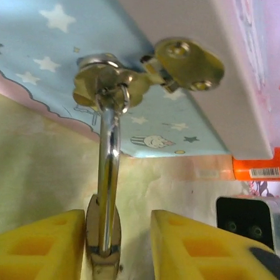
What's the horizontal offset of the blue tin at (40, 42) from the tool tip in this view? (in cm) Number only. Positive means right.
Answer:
-1.8
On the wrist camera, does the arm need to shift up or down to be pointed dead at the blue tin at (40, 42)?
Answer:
up
